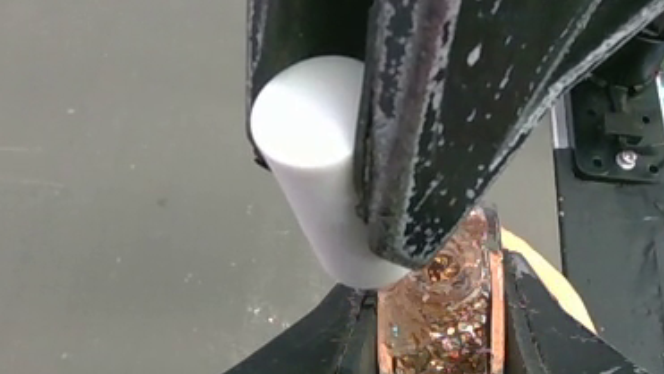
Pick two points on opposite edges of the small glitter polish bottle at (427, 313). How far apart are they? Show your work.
Physical span ≈ 2.0 cm
Endpoints: (378, 313), (503, 313)
Span in the image = 503 − 378 = 125 px
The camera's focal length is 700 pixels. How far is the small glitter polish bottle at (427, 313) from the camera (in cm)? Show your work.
Depth = focal length × physical span / span in the image = 700 × 2.0 / 125 = 11.2 cm
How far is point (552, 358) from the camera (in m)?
0.090
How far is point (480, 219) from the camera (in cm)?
12.0
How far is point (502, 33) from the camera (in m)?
0.066
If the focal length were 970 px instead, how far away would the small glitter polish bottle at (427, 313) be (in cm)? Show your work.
Depth = focal length × physical span / span in the image = 970 × 2.0 / 125 = 15.5 cm
